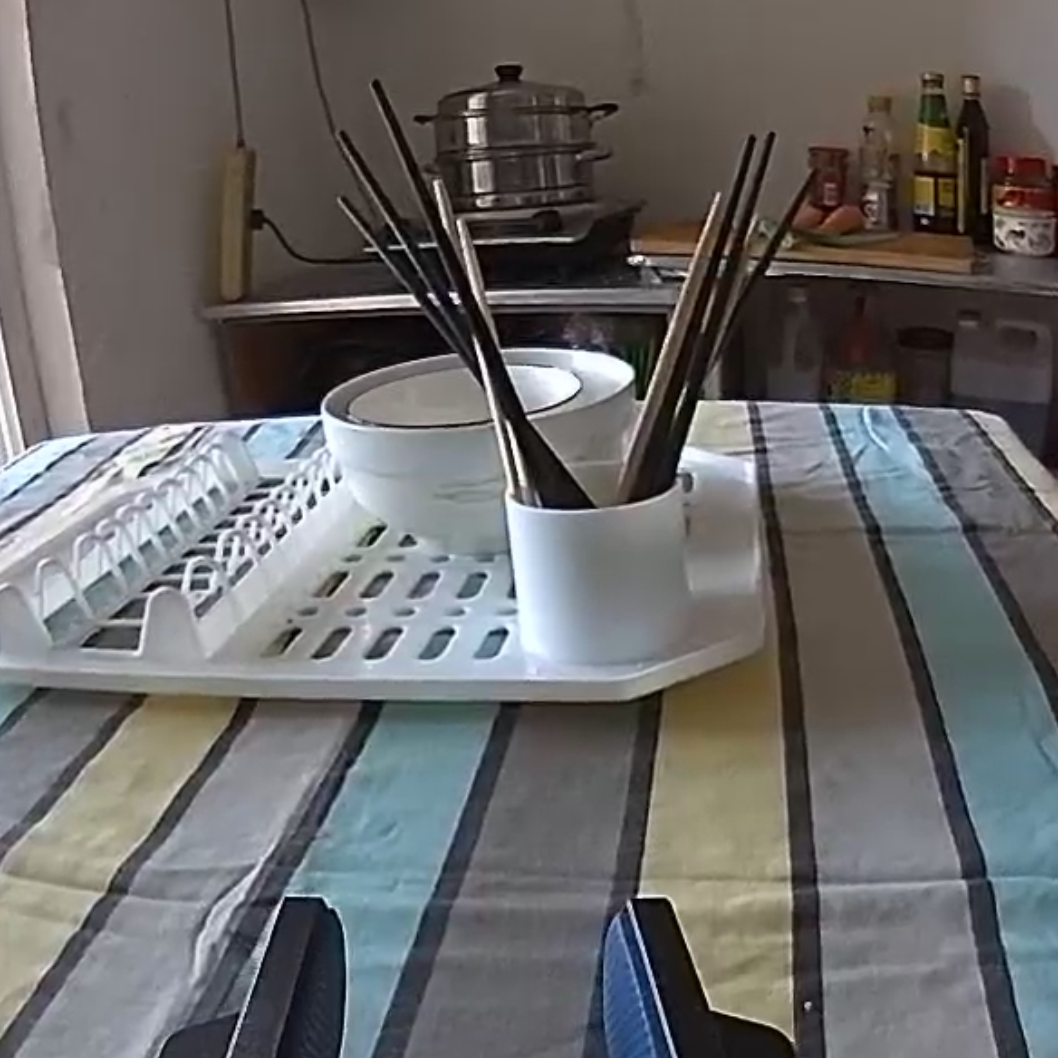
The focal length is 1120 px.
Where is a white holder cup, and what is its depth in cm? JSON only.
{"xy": [598, 578], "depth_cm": 39.5}
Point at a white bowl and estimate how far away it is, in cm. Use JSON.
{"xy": [406, 432], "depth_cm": 47.8}
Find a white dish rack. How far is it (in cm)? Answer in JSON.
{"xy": [296, 611], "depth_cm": 49.4}
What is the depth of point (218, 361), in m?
1.619
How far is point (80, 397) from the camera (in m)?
1.409
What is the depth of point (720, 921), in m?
0.293
